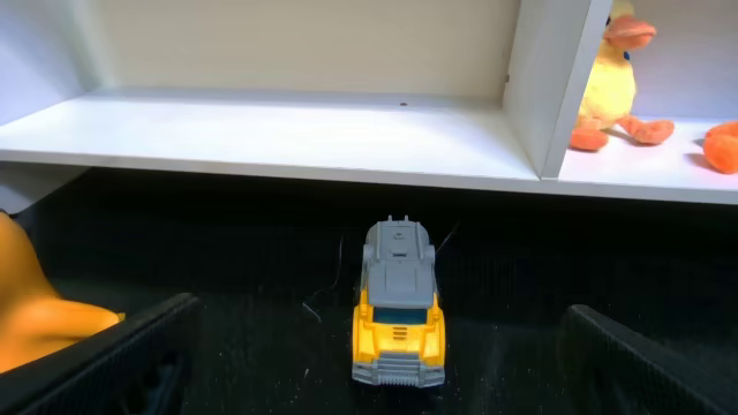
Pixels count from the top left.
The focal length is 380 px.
To slide the yellow truck away from the orange toy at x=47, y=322, which way do I push it, left or right, from the camera's view? Answer: right
If you stood in front of the camera looking at it, would the orange toy be on your left? Answer: no
